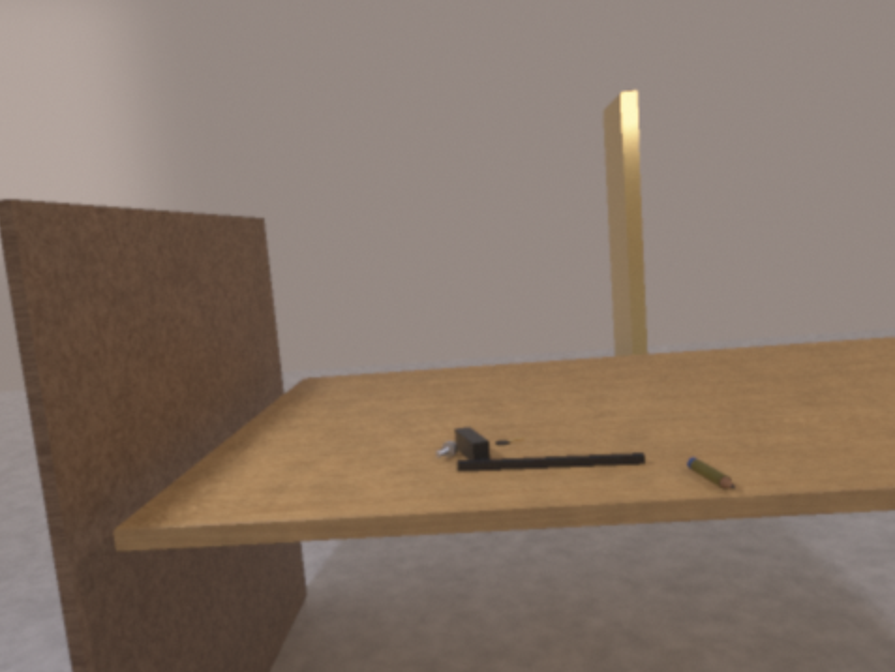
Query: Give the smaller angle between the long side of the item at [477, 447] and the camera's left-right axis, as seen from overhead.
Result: 74°
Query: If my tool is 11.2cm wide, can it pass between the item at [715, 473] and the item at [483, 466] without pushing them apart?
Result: no
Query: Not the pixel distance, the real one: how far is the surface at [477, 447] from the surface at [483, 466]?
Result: 3.7cm
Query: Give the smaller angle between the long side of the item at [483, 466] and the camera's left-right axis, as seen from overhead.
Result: 6°
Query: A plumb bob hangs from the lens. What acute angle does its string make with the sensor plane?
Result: 8°
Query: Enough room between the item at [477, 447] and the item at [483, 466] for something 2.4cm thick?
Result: no
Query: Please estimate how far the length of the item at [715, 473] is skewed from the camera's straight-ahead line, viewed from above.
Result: 9°
